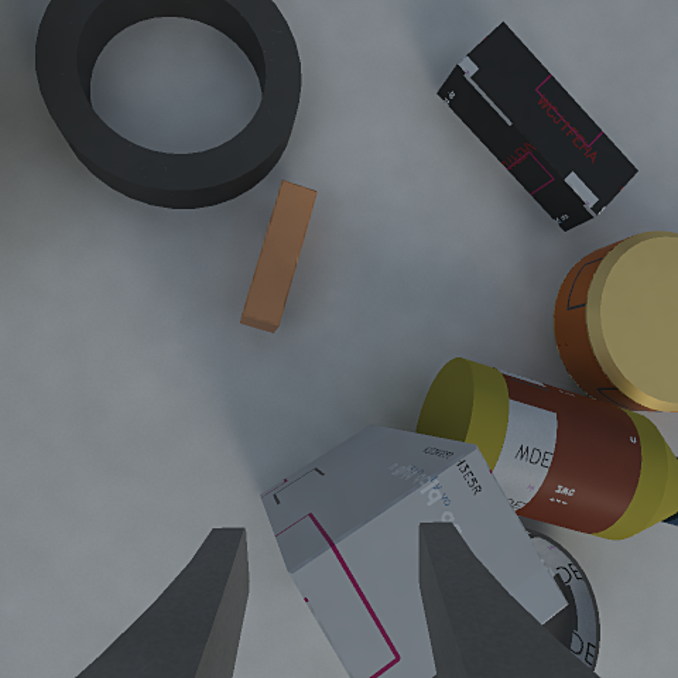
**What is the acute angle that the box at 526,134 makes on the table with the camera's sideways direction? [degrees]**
44°

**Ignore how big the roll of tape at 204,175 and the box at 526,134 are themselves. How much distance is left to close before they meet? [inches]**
2.8 in

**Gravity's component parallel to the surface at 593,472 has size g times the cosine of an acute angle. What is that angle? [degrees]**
82°

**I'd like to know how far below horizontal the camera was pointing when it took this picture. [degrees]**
77°

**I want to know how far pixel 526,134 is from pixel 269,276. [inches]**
5.4 in

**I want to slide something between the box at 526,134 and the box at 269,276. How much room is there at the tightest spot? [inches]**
3.6 in

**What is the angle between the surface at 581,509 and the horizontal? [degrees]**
41°

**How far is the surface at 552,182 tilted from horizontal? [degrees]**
90°

